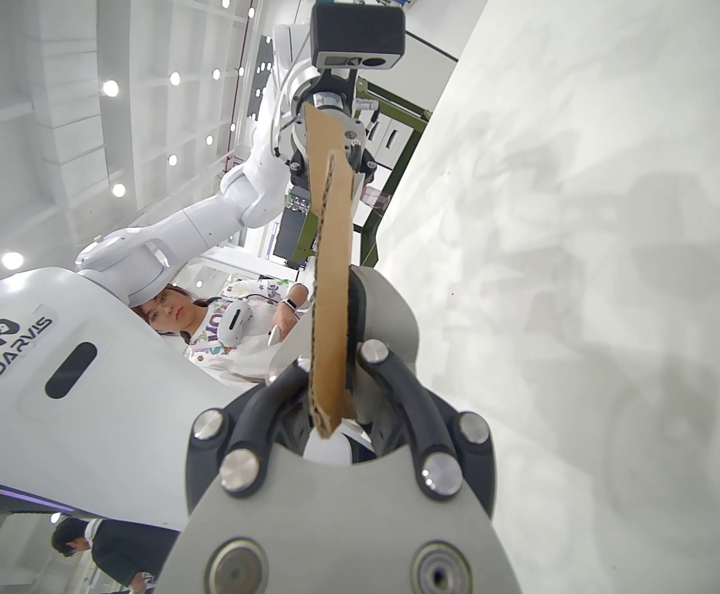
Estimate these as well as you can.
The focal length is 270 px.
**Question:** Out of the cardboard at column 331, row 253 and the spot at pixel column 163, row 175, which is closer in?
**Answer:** the cardboard at column 331, row 253

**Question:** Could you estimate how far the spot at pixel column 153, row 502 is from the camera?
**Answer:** 12 in

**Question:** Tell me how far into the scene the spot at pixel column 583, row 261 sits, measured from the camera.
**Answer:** 7 in

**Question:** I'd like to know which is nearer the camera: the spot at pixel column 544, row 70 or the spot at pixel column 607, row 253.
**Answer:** the spot at pixel column 607, row 253

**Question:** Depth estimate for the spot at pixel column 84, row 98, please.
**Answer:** 128 in

